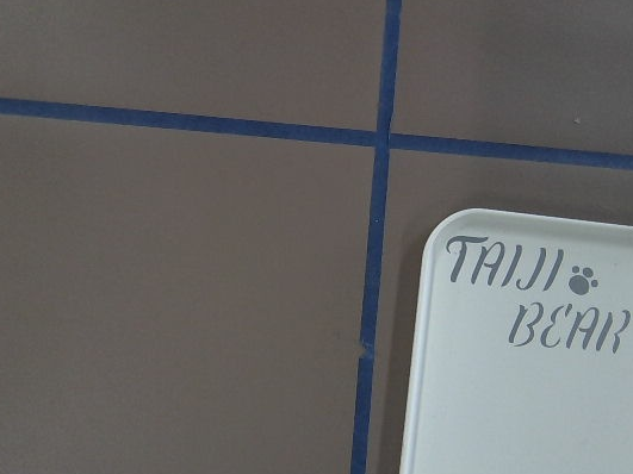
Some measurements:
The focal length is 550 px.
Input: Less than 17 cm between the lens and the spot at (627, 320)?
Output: No
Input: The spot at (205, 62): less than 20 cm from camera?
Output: No
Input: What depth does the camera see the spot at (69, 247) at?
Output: 34.4 cm
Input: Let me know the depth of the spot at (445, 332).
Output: 35.7 cm
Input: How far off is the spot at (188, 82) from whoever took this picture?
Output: 35.1 cm
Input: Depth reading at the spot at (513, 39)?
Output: 36.6 cm
